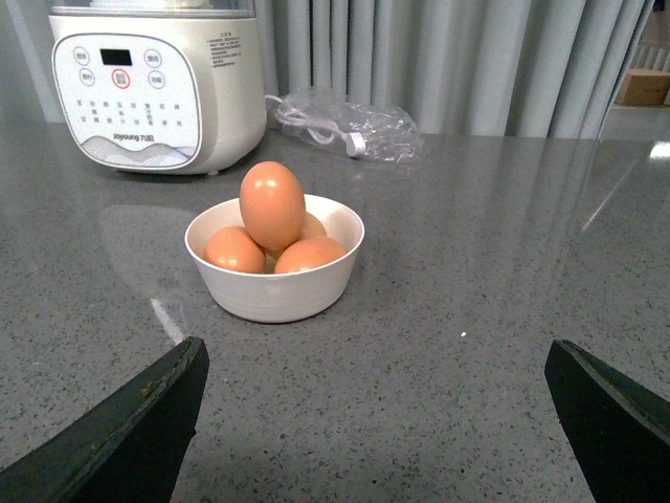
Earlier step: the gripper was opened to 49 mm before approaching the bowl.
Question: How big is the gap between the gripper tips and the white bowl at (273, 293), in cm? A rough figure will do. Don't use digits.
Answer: Fifteen centimetres.

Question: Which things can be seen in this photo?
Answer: There are brown eggs in a white bowl, a white kitchen appliance, a clear plastic bag with a white cord, and a speckled grey surface.

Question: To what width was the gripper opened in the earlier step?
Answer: The gripper was opened to 49 mm.

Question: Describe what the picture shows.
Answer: A gripper's dark fingers reach in over a speckled grey surface, where a white bowl of brown eggs sits in front of a white kitchen appliance and a bagged white cord.

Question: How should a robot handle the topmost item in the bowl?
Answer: It should grip it gently and evenly and lift it slowly, because an egg's shell can crack.

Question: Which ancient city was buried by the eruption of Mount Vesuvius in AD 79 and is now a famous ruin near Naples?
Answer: Pompeii

